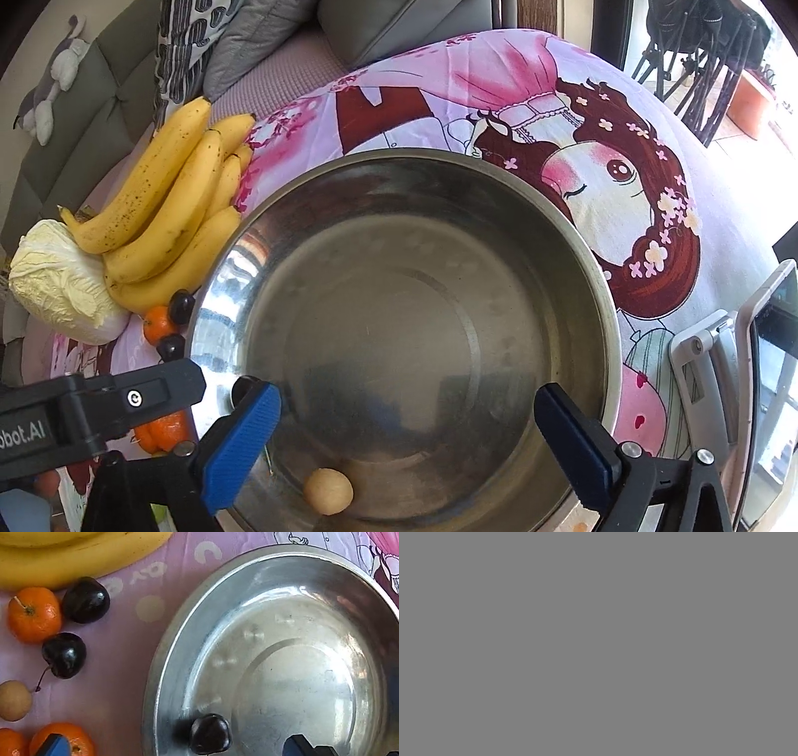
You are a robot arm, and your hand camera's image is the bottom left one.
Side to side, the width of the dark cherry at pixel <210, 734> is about 0.025 m.
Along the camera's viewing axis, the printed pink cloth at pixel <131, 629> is 0.177 m out.
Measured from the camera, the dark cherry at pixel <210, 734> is 0.160 m away.
